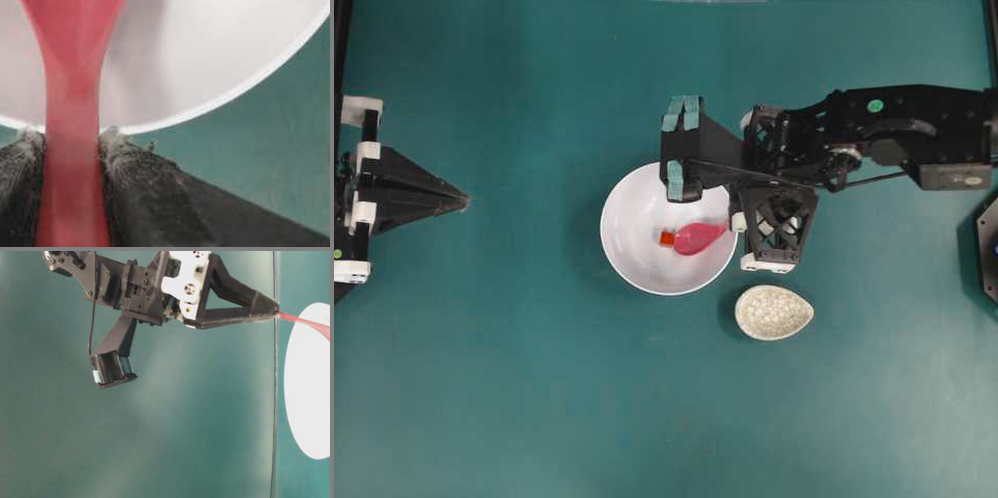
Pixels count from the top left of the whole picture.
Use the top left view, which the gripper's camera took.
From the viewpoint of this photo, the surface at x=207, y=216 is 10.0 centimetres away.
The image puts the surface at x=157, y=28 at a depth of 23.1 centimetres.
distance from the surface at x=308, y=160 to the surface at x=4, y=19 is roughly 12.6 centimetres
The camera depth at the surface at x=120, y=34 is 23.1 centimetres.
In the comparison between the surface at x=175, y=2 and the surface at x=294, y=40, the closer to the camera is the surface at x=294, y=40.
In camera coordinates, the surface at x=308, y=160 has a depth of 28.4 centimetres.
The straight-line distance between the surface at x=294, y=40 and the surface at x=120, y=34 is 5.6 centimetres.
